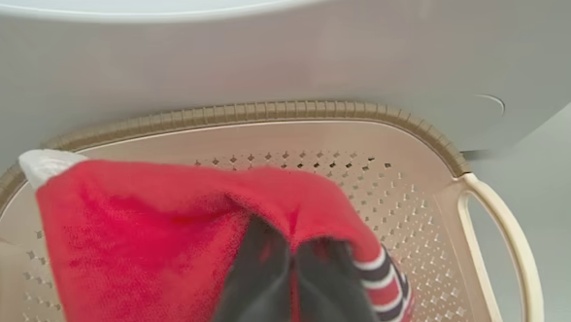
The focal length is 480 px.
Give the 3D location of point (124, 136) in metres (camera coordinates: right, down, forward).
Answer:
(-0.093, -0.014, 0.278)

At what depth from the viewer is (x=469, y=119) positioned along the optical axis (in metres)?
0.37

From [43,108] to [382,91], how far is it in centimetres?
20.2

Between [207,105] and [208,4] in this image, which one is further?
[207,105]

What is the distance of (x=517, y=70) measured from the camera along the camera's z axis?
31.2cm

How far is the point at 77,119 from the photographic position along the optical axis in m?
0.27

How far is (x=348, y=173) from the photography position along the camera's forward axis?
0.33 meters

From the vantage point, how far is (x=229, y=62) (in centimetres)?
24.4

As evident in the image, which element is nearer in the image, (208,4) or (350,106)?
(208,4)

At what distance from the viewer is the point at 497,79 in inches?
12.54

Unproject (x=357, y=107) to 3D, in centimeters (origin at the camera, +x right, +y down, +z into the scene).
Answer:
(4.6, -3.2, 29.3)

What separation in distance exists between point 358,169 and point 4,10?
22.1 cm

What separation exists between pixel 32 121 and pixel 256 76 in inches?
5.13

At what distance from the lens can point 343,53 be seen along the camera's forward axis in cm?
25.6

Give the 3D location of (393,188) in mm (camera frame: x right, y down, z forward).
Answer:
(70, 18, 306)

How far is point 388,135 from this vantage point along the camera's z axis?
0.29 m

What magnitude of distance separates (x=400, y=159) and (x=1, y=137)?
24.1 centimetres

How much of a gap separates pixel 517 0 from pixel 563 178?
0.959 feet

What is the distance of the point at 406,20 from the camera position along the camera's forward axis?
0.24 metres

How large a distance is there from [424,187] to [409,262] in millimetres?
54
